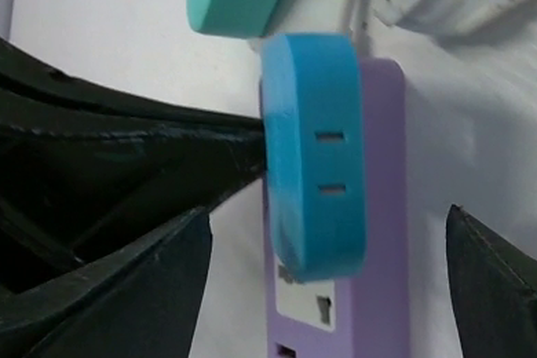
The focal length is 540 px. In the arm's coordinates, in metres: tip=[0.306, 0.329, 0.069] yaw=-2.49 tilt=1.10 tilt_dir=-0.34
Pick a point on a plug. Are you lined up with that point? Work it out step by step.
Plug: pixel (314, 159)
Where the gripper would land if it went straight down: (326, 221)
Error right in the picture ≈ 0.013 m (as if seen from straight overhead; perspective puts the point's pixel left of the landing spot)
Error up in the picture ≈ 0.018 m
Picture right, in the arm's axes = (cos(yaw), sin(yaw)) = (cos(-2.49), sin(-2.49)) = (-0.795, -0.606)
Picture up, in the arm's axes = (-sin(yaw), cos(yaw)) = (0.606, -0.795)
Move = error right · picture right + error up · picture up = 0.013 · (-0.795, -0.606) + 0.018 · (0.606, -0.795) = (0.001, -0.022) m
Target = tip + move = (0.306, 0.329) + (0.001, -0.022) = (0.307, 0.307) m
Length of the move = √(0.001² + (-0.022)²) = 0.022 m
Lined up (within 0.02 m)? 0.022 ≥ 0.02, so no
